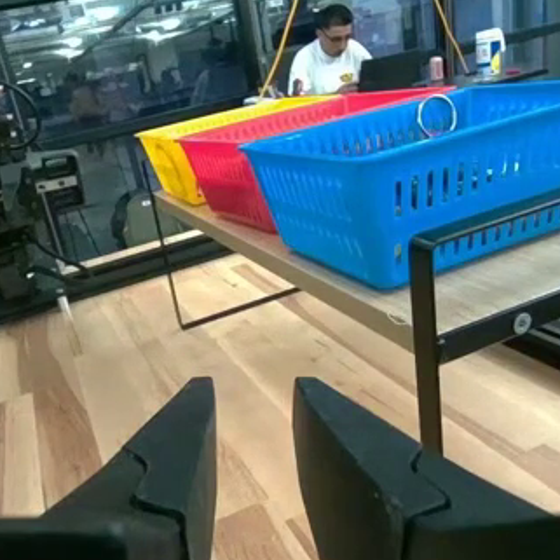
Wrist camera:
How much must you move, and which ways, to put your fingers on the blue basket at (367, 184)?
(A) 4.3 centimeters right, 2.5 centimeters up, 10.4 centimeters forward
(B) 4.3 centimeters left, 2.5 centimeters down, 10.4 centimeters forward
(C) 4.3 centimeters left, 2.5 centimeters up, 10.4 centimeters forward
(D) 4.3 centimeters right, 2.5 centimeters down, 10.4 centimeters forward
A
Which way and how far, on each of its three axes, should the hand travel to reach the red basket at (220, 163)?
0.6 centimeters left, 1.4 centimeters up, 26.4 centimeters forward.
